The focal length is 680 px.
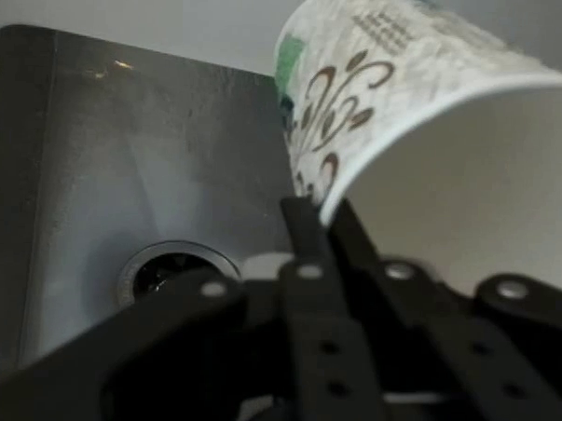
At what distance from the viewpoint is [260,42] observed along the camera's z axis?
0.320 meters

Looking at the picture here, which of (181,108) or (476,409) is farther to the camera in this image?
(181,108)

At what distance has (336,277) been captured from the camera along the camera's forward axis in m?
0.129

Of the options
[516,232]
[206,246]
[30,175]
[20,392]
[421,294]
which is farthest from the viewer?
[206,246]

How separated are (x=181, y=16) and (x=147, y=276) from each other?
0.338 meters

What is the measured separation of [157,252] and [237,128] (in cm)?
13.8

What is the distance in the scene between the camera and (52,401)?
9.0cm

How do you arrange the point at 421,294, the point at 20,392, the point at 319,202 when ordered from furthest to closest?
the point at 319,202, the point at 421,294, the point at 20,392

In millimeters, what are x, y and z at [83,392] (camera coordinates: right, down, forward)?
(-27, 25, 92)

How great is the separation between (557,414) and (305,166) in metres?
0.099

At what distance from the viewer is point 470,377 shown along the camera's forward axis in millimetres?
96

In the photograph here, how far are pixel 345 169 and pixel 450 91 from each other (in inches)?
1.07

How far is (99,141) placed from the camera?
1.748ft

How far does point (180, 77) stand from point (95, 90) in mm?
67

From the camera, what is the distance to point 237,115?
1.748 feet

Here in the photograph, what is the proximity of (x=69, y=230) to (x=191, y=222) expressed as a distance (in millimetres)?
106

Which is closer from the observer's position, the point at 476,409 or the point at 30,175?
the point at 476,409

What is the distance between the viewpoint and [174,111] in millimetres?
528

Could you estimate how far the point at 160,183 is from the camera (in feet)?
1.831

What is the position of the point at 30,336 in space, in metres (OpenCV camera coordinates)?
(-0.237, 0.120, 0.630)

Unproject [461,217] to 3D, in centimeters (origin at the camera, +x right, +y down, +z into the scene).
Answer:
(5.3, 0.2, 21.4)

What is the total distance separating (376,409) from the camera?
3.47 inches

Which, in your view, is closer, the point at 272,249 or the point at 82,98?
the point at 82,98
